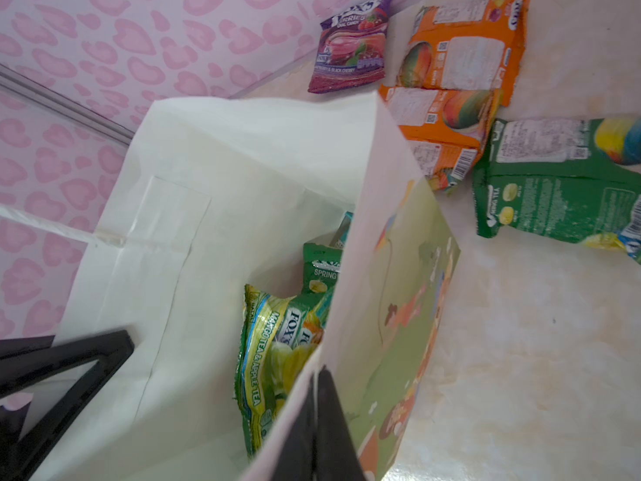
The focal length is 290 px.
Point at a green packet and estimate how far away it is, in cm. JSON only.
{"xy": [571, 180], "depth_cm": 27.3}
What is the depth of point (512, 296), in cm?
30.9
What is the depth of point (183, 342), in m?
0.200
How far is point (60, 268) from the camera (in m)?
0.664
